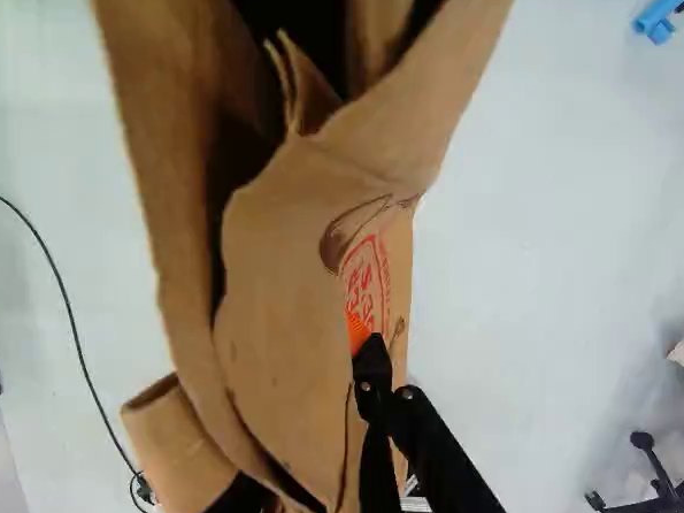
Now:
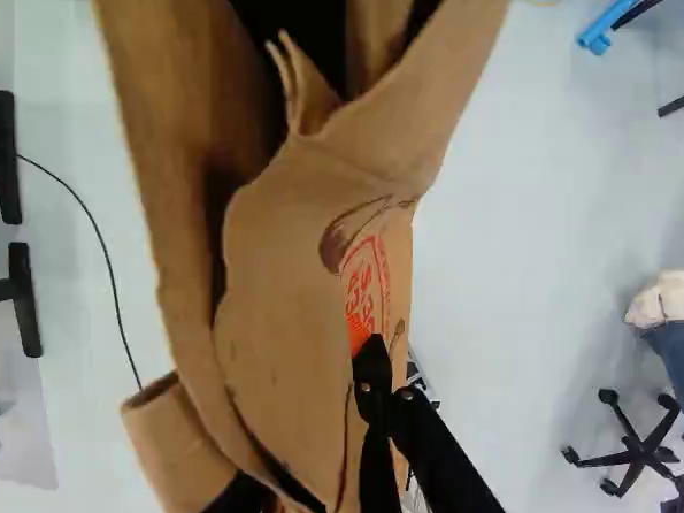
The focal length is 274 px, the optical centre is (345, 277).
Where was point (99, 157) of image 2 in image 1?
[44, 168]
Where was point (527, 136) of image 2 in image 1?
[569, 141]
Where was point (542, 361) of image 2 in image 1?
[571, 404]
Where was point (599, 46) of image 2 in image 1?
[660, 32]
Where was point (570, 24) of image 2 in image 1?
[627, 1]
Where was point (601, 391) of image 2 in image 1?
[634, 435]
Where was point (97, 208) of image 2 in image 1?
[46, 230]
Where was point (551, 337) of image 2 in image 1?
[583, 377]
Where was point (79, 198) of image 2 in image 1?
[25, 218]
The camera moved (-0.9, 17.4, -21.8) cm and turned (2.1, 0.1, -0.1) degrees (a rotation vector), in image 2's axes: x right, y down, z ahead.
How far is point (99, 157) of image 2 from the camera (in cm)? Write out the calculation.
Same point in image 1: (44, 168)
Lens distortion: too large to triangulate
Depth ≈ 121.4 cm
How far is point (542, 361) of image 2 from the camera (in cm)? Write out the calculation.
Same point in image 1: (571, 404)
Lens distortion: small
With the camera's turn undone = (571, 404) rotated by (-2.1, -0.1, 0.1) degrees = (574, 417)
Parallax in y = 417 − 361 = 56 px
Pixels from centre = 417 − 277 = 140 px
Depth = (focal length × move down − pixels from centre × move ahead) / parallax = (274 × 17.4 − 140 × (-21.8)) / 56 = (4767.6 − (-3052)) / 56 = 7819.6 / 56 = 139.6 cm
